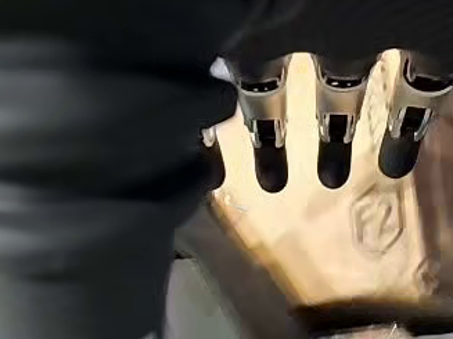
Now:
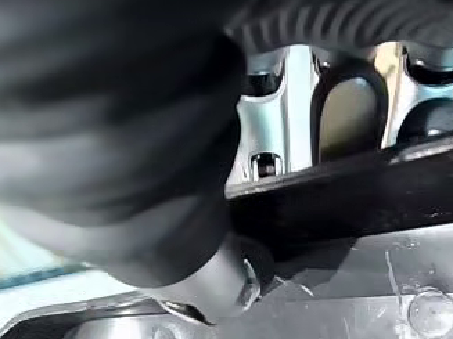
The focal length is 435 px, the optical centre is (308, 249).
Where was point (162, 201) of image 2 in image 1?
on the gripper
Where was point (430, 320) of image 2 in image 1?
out of view
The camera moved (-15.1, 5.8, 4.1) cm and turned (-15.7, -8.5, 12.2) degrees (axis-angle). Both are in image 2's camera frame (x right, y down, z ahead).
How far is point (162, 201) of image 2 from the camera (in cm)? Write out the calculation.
In image 1: it moves with the camera, so can't triangulate
Estimated depth ≈ 6.8 cm
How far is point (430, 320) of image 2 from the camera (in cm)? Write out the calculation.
In image 1: out of view, so can't triangulate
Estimated depth ≈ 10.5 cm
